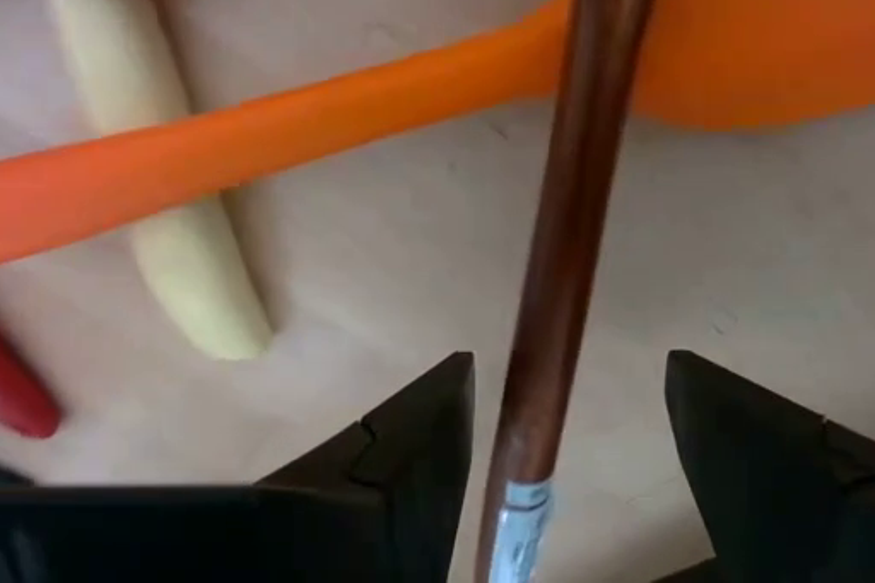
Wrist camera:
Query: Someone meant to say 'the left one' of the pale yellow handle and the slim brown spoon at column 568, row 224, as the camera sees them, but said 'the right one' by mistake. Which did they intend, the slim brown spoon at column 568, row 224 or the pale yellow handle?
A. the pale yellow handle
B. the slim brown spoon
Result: A.
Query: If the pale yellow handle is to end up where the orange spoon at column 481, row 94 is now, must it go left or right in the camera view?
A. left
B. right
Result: B.
